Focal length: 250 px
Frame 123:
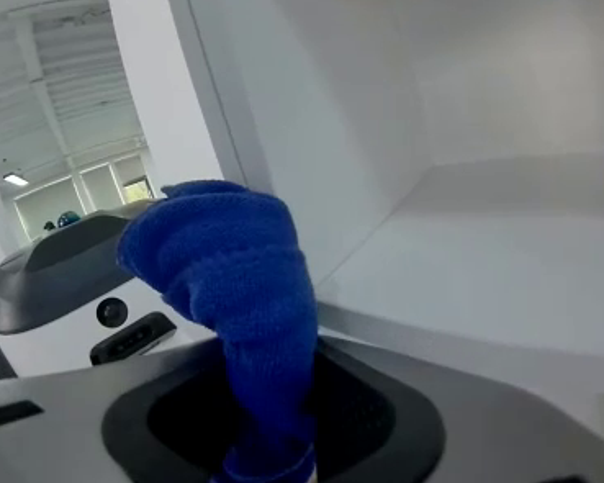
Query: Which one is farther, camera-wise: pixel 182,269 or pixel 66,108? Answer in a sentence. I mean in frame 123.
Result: Out of pixel 182,269 and pixel 66,108, the one further from the camera is pixel 66,108.
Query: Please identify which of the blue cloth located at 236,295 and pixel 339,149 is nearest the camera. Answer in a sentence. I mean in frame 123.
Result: Between the blue cloth located at 236,295 and pixel 339,149, the one more in the foreground is the blue cloth located at 236,295.
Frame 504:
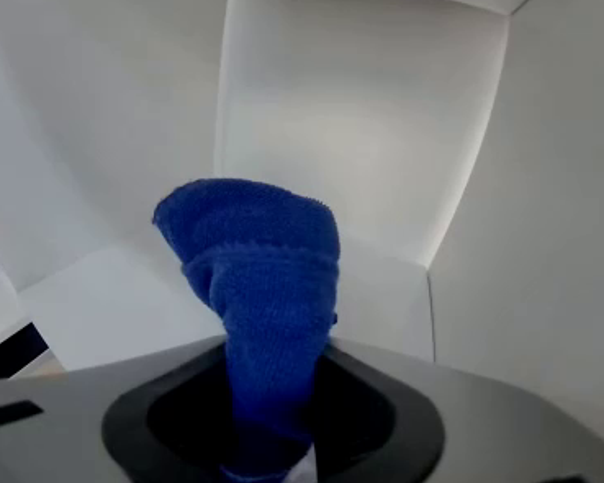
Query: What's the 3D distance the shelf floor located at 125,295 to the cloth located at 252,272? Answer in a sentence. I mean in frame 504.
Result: Going straight from the shelf floor located at 125,295 to the cloth located at 252,272 covers 117 mm.
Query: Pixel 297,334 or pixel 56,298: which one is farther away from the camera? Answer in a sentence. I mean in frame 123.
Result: Of pixel 297,334 and pixel 56,298, the more distant from the viewpoint is pixel 56,298.
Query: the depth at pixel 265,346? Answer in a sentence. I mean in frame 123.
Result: The z-distance from the camera to pixel 265,346 is 83 mm.
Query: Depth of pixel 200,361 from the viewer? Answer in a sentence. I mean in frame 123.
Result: The distance from the camera to pixel 200,361 is 80 mm.
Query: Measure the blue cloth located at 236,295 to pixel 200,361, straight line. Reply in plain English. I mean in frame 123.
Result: Straight-line distance, the blue cloth located at 236,295 to pixel 200,361: 28 mm.
